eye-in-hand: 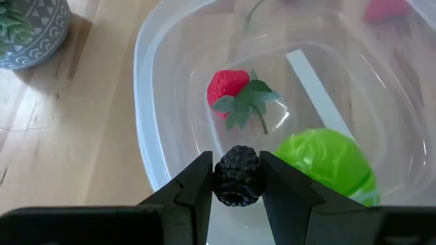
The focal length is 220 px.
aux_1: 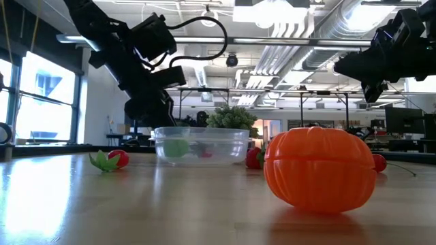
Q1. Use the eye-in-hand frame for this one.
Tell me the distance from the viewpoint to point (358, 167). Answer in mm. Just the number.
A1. 98

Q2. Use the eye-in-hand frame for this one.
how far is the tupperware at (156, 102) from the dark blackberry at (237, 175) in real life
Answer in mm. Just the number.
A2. 106

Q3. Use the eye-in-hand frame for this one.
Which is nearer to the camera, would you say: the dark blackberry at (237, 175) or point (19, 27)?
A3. dark blackberry at (237, 175)

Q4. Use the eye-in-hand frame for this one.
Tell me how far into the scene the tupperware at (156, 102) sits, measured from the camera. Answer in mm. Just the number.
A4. 173

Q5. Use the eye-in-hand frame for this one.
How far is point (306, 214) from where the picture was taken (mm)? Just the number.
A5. 61

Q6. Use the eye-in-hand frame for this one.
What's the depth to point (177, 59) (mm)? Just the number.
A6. 181

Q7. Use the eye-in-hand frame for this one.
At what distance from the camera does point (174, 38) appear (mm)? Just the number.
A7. 187

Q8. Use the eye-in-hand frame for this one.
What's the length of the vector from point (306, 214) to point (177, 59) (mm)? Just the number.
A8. 156

